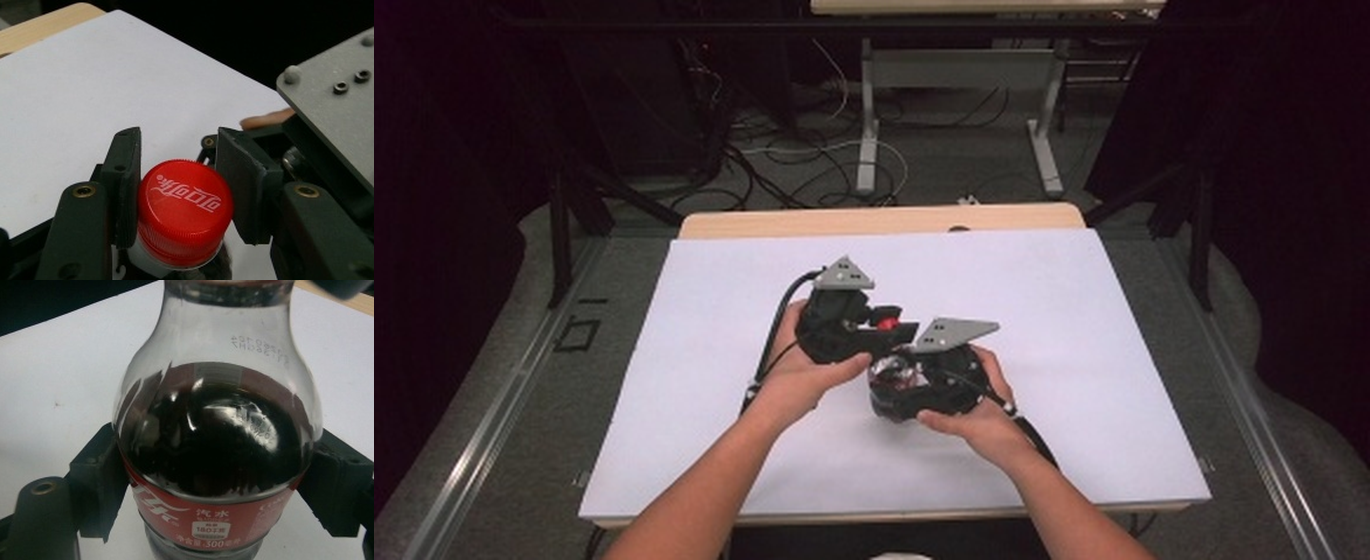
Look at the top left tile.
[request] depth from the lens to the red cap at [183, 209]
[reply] Roughly 9.7 centimeters.
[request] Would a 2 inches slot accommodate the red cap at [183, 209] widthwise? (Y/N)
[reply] Y
